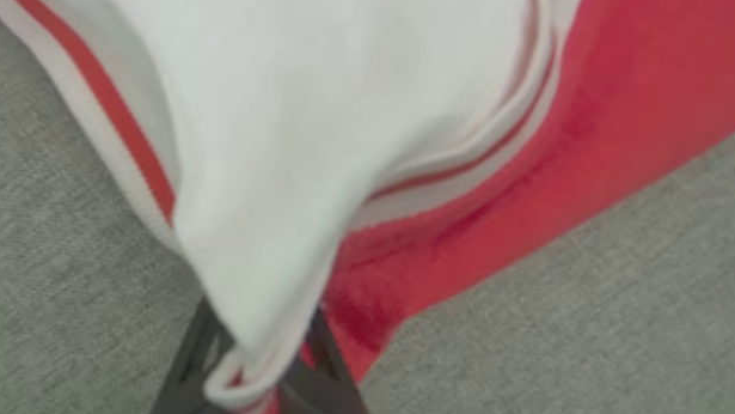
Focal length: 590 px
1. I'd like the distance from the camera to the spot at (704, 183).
Close to 14.8 cm.
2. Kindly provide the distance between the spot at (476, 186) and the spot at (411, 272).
Straight line: 2.1 cm.
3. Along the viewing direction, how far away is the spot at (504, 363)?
Somewhere near 13.3 cm.
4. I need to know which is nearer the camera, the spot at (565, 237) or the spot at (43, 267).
The spot at (43, 267), it seems.
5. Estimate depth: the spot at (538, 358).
About 13.5 cm.
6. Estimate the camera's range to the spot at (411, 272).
Roughly 12.4 cm.
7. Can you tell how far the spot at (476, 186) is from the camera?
Looks like 12.5 cm.
